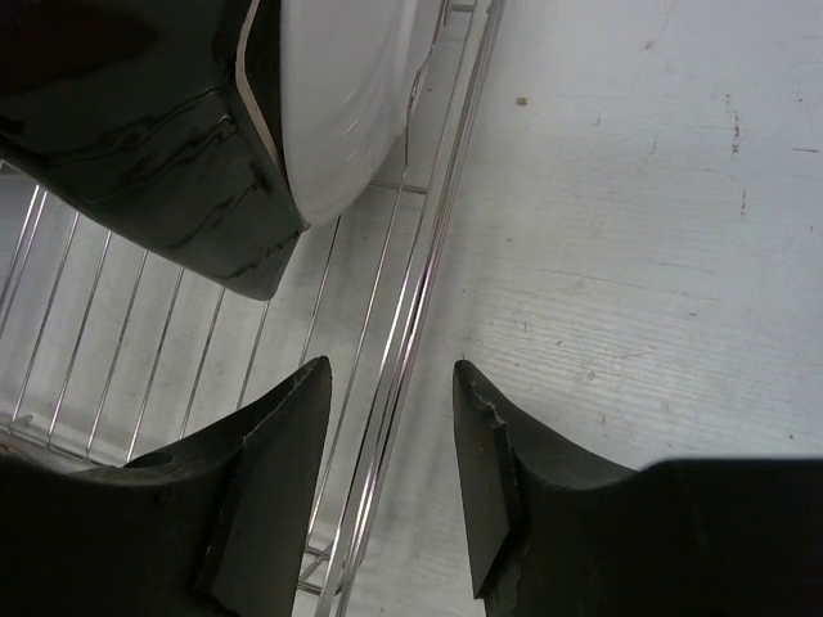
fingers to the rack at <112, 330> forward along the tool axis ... 11.9 cm
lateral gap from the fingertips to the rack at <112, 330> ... 19.3 cm left
